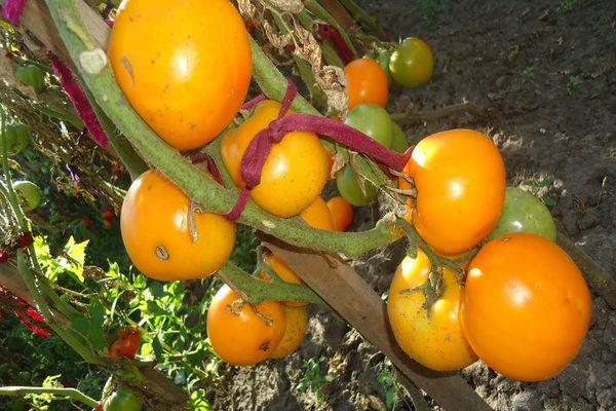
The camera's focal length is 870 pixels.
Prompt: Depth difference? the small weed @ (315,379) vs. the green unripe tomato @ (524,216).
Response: 304 millimeters

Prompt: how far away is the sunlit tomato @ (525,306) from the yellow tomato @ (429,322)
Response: 50 millimeters

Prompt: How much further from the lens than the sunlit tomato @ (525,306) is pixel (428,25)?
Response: 623 millimeters

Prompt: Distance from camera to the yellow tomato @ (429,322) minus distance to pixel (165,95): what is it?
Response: 72 millimeters

